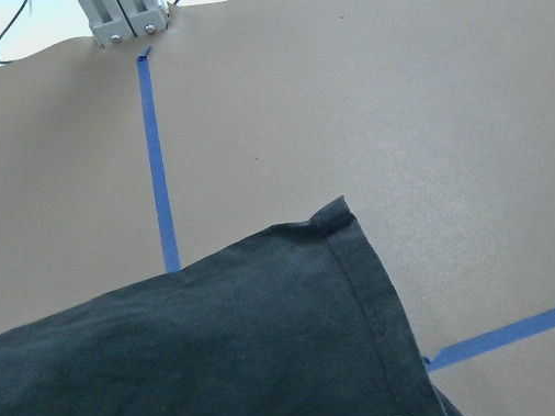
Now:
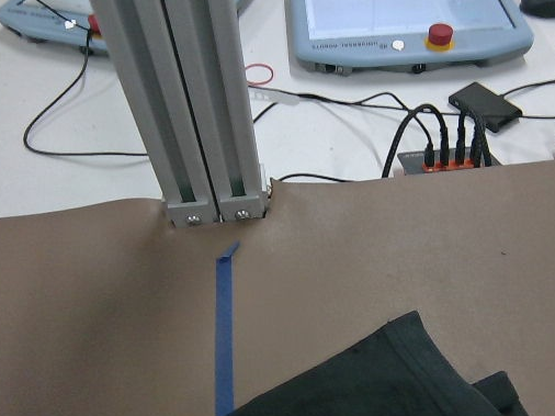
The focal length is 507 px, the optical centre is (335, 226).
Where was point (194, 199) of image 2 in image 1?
[110, 18]
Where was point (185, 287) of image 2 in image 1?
[117, 79]
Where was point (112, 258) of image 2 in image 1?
[63, 75]
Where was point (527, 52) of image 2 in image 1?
out of view
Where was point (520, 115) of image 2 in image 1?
out of view
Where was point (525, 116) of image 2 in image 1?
out of view
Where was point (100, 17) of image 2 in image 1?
out of view
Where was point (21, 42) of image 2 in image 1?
out of view
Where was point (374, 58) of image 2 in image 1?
out of view
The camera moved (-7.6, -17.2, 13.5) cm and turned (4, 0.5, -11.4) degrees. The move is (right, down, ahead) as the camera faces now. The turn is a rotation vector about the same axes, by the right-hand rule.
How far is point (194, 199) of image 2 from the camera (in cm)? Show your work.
Match in image 1: (110, 18)
Lens distortion: small
Corrected for the turn = (110, 18) rotated by (-4, -0.5, 11.4) degrees = (152, 18)
Parallax in y = 18 - 199 = -181 px
Pixels from centre = 18 - 226 = -208 px
Depth = (focal length * move down - pixels from centre * move ahead) / parallax = (507 * (-17.2) - (-208) * 13.5) / (-181) = (-8720.4 - (-2808)) / (-181) = -5912.4 / (-181) = 32.7 cm
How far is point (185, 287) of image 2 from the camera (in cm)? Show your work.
Match in image 1: (117, 79)
Lens distortion: small
Corrected for the turn = (117, 79) rotated by (-4, -0.5, 11.4) degrees = (146, 76)
Parallax in y = 76 - 287 = -211 px
Pixels from centre = 76 - 226 = -150 px
Depth = (focal length * move down - pixels from centre * move ahead) / parallax = (507 * (-17.2) - (-150) * 13.5) / (-211) = (-8720.4 - (-2025)) / (-211) = -6695.4 / (-211) = 31.7 cm
